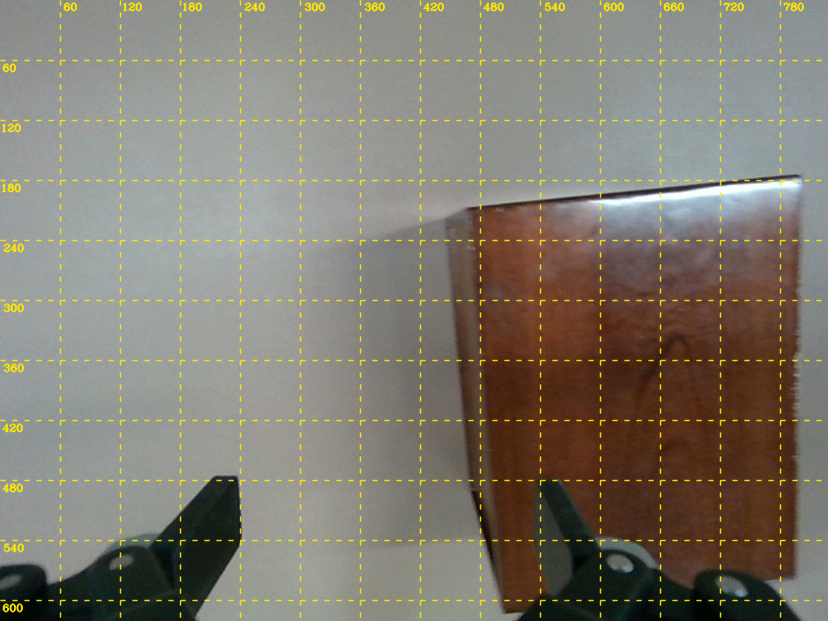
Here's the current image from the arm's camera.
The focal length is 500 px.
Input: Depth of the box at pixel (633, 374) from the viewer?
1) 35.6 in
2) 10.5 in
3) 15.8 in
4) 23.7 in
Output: 3
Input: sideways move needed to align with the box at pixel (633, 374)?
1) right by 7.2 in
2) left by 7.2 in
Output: 1
